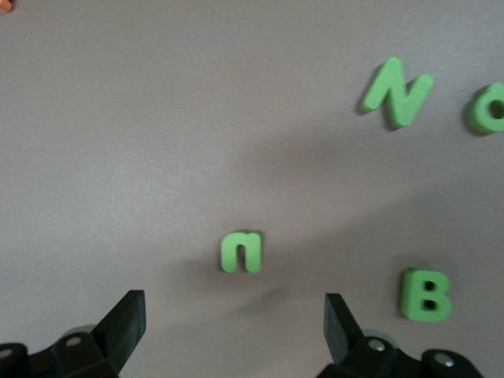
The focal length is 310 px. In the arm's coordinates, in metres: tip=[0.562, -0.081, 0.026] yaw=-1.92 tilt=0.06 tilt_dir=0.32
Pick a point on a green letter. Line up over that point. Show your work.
Green letter: at (389, 83)
Going straight down, the gripper lands at: (240, 287)
Offset right in the picture ~ 0.091 m
Offset up in the picture ~ 0.124 m
Picture right, in the arm's axes = (cos(yaw), sin(yaw)) = (cos(-1.92), sin(-1.92)) = (-0.342, -0.940)
Picture up, in the arm's axes = (-sin(yaw), cos(yaw)) = (0.940, -0.342)
Move = offset right * picture right + offset up * picture up = 0.091 * (-0.342, -0.940) + 0.124 * (0.940, -0.342) = (0.085, -0.128) m
Goal = tip + move = (0.562, -0.081) + (0.085, -0.128) = (0.647, -0.209) m
Length of the move = sqrt(0.085**2 + (-0.128)**2) = 0.154 m
Lined up before moving (within 0.02 m)? 0.154 >= 0.02, so no
